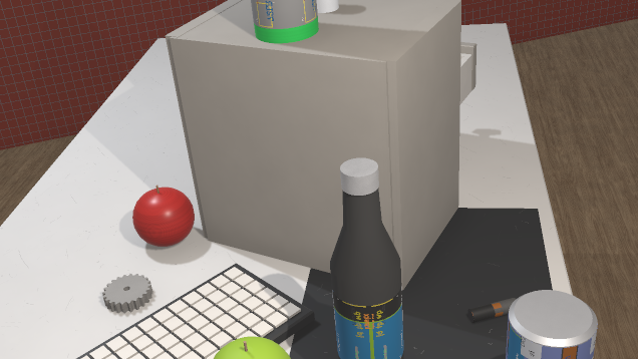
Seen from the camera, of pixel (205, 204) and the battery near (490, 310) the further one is pixel (205, 204).
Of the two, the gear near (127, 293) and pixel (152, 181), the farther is pixel (152, 181).
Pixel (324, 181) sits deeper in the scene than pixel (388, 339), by 6 in.
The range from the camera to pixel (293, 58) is 29 in.
